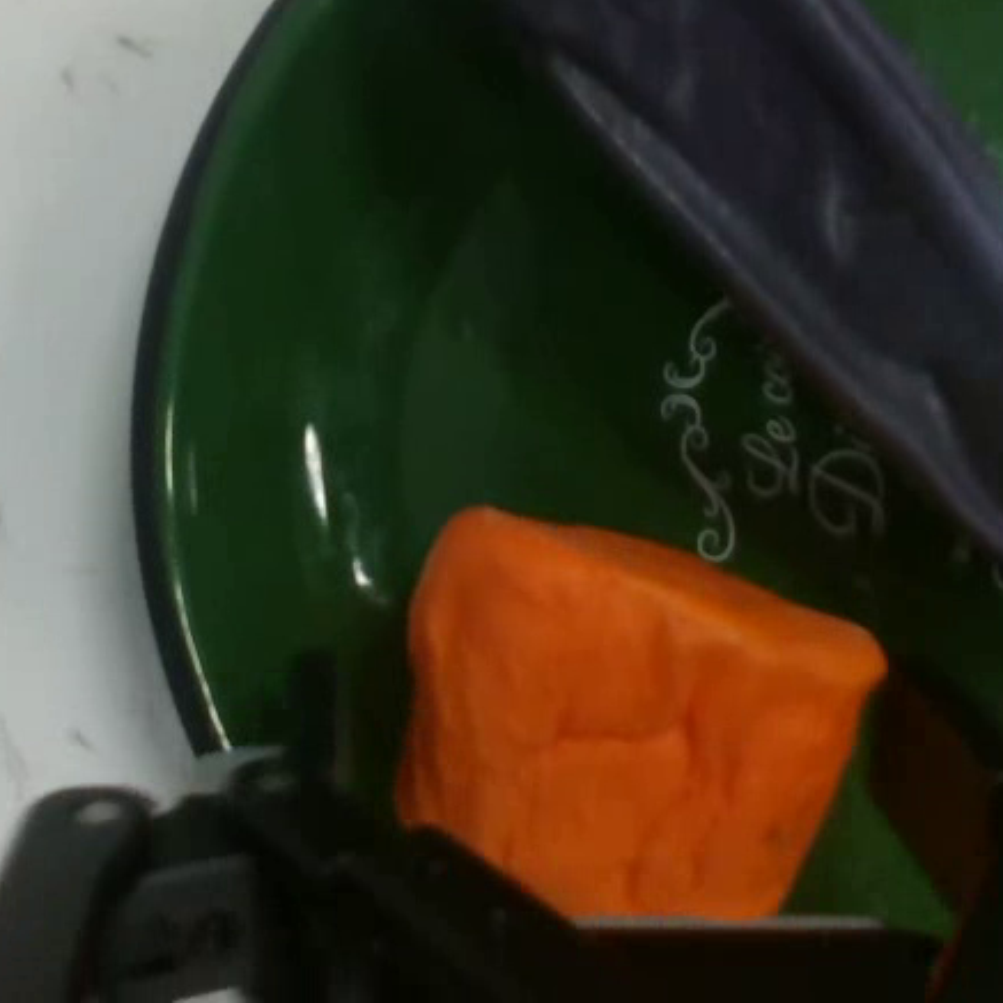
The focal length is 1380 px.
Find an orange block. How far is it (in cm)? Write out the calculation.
Position in the image: (625, 714)
Edge pixels: (406, 642), (826, 817)
Size in the image = √((826 − 406)² + (817 − 642)²) = 455 px
Physical size ≈ 5.8 cm
Distance from the camera = focal length × physical size / size in the image = 1380 × 5.8 / 455 = 17.6 cm
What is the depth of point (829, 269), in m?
0.191
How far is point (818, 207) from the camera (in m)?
0.189
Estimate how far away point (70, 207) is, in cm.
25.5
